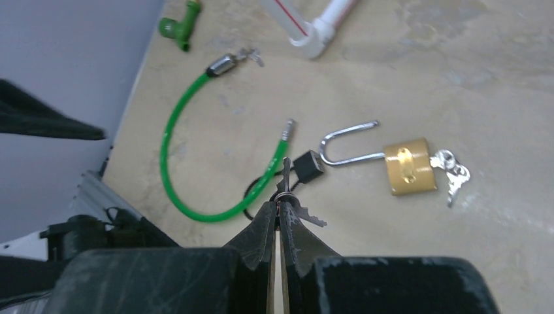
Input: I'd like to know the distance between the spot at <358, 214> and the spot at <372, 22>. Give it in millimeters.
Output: 249 mm
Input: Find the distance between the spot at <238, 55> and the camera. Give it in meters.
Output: 0.479 m
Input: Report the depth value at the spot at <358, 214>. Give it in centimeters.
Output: 33.7 cm
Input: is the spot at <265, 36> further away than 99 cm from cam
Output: nope
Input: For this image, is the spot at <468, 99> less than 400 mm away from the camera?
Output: yep
